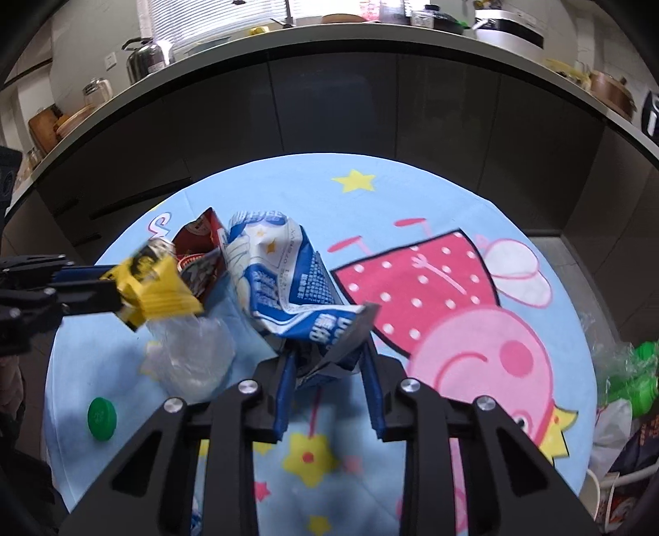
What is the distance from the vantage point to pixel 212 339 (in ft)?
0.41

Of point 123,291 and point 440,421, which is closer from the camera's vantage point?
point 440,421

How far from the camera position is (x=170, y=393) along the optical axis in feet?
0.45

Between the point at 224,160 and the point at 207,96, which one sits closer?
the point at 207,96

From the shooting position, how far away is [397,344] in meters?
0.15

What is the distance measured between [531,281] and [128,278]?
0.28 m

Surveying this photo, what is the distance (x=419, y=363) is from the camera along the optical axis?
140mm

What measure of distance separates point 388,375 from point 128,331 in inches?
8.65

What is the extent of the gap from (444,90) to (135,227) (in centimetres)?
78.7

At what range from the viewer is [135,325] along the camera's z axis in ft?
0.36

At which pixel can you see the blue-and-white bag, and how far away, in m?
(284, 276), 0.125 m

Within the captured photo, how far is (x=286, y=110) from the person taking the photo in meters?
0.58

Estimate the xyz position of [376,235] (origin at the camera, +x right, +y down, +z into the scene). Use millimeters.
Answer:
(39, -34, 214)

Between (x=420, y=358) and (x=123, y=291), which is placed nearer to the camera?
(x=123, y=291)

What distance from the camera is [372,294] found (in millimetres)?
176

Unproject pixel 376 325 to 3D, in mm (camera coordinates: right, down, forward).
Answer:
(30, 33, 160)

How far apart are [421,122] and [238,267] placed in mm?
727

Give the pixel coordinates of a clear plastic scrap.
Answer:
[190,355]

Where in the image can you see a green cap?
(102, 419)

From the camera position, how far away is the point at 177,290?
10.3 centimetres
